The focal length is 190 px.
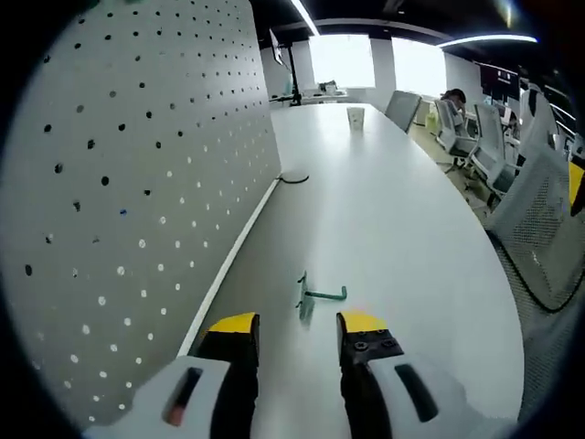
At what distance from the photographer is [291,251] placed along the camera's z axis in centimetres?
22.0

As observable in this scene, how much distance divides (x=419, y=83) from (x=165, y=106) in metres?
6.36

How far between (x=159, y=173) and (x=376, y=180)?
1.059ft

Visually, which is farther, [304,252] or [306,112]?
[306,112]

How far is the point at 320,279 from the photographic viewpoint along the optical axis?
185 millimetres

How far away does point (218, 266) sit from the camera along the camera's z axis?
195 millimetres

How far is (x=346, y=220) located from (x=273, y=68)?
5645 millimetres

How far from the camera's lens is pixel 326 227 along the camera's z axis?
24.3 centimetres

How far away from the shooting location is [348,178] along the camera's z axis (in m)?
0.34

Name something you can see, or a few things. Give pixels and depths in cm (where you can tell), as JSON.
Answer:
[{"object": "thin dark cable", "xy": [293, 182]}, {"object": "green hook", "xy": [328, 296], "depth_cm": 16.1}, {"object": "pegboard", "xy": [128, 183]}, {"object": "paper cup", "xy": [355, 118], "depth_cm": 60.4}]

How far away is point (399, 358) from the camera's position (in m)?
0.05

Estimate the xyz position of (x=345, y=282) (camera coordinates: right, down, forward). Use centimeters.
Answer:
(4.9, 5.7, 17.7)

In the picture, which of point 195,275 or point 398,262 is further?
point 398,262

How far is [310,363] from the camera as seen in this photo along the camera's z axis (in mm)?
122

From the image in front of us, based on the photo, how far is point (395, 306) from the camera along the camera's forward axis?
0.480 ft

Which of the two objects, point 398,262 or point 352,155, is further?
point 352,155

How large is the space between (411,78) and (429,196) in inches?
239.71

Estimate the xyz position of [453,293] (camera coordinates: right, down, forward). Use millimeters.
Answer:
(160, 70, 138)
